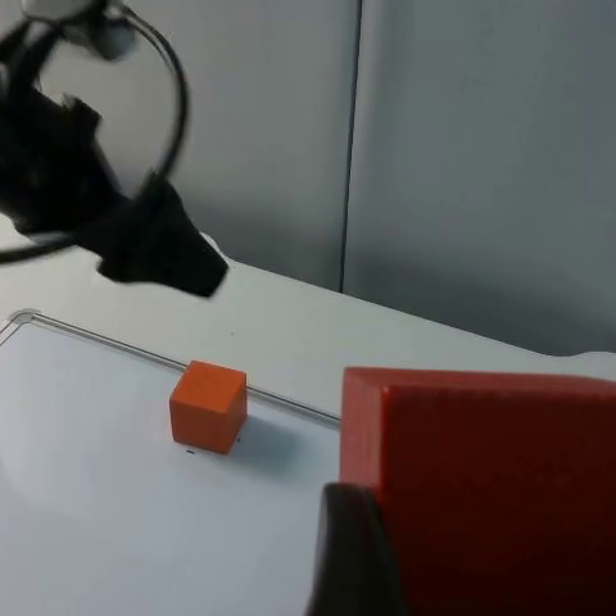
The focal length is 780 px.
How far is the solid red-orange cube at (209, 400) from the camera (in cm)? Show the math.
Physical span ≈ 6.7 cm
Endpoints: (198, 446), (218, 366)
Apparent span = √((218 − 198)² + (446 − 366)²) = 82 px
Distance = focal length × physical span / apparent span = 780 × 6.7 / 82 = 63.7 cm
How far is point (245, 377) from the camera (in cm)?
63.7
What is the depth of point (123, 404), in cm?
68.0
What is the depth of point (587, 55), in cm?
59.5
